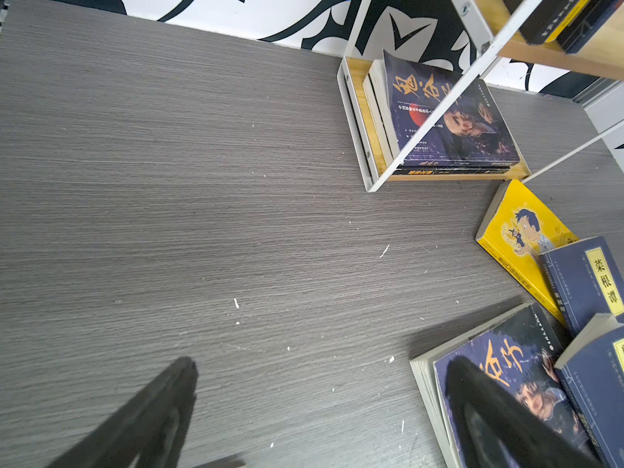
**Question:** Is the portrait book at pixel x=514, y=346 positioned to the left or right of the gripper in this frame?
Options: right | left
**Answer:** right

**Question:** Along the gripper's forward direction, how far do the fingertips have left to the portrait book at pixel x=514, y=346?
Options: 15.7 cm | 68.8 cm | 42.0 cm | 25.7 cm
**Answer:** 15.7 cm

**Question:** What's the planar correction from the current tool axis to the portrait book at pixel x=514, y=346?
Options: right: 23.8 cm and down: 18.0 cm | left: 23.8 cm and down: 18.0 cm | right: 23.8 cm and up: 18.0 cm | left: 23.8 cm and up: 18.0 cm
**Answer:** right: 23.8 cm and down: 18.0 cm

